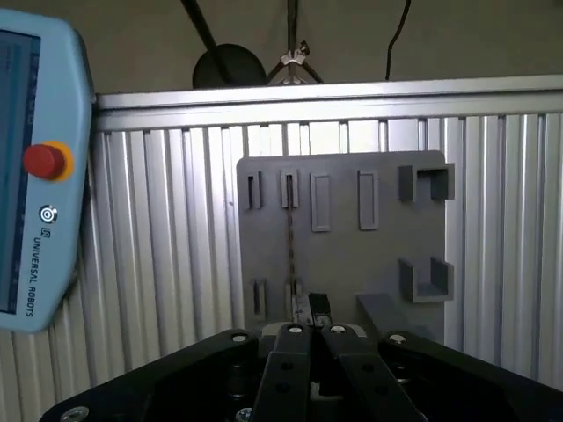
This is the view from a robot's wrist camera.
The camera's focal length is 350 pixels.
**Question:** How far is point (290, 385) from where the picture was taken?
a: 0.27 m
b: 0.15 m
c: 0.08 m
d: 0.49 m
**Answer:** c

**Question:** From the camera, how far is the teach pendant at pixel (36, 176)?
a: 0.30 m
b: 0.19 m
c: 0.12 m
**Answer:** a

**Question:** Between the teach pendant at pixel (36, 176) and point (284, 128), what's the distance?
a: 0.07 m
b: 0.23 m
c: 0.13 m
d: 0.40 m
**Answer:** b

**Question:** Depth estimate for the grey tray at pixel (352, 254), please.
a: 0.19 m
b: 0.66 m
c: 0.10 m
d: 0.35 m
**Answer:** d

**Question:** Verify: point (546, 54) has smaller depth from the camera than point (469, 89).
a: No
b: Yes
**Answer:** a

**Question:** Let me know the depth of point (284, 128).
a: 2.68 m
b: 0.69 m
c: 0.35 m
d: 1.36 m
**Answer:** c

